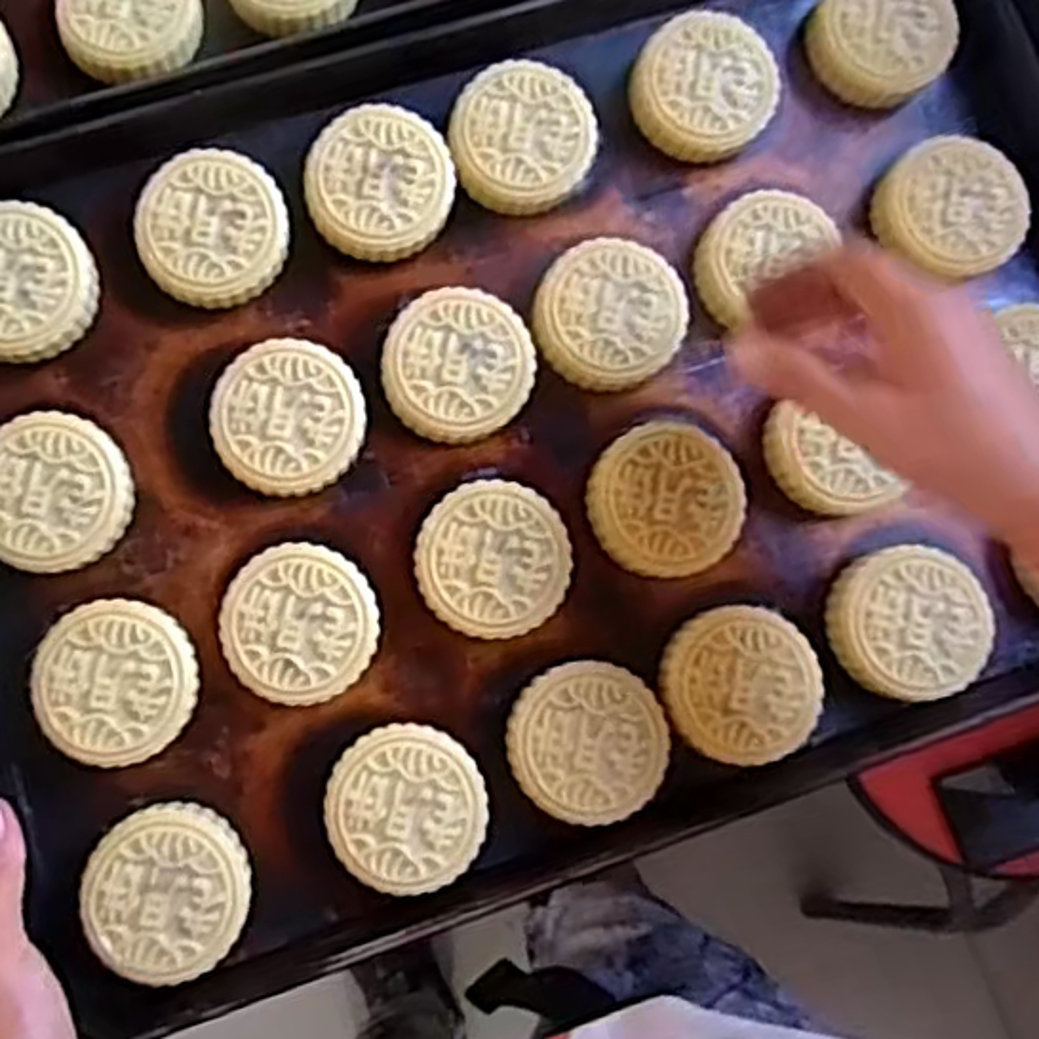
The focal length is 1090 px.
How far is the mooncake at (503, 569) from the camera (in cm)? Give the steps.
Edge pixels: (492, 477), (492, 642)
Actual size ≈ 7.7 cm
Size in pixels = 642 - 477 = 165 px
Distance from the camera = focal length · actual size / size in pixels = 1090 · 7.7 / 165 = 50.9 cm
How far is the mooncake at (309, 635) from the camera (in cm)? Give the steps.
Edge pixels: (299, 542), (299, 707)
Actual size ≈ 7.6 cm
Size in pixels = 707 - 542 = 165 px
Distance from the camera = focal length · actual size / size in pixels = 1090 · 7.6 / 165 = 50.2 cm
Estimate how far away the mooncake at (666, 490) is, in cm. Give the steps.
Edge pixels: (585, 500), (747, 500)
Actual size ≈ 7.8 cm
Size in pixels = 747 - 585 = 162 px
Distance from the camera = focal length · actual size / size in pixels = 1090 · 7.8 / 162 = 52.5 cm
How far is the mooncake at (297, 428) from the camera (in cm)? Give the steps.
Edge pixels: (285, 338), (285, 499)
Actual size ≈ 7.6 cm
Size in pixels = 499 - 338 = 161 px
Distance from the camera = focal length · actual size / size in pixels = 1090 · 7.6 / 161 = 51.5 cm
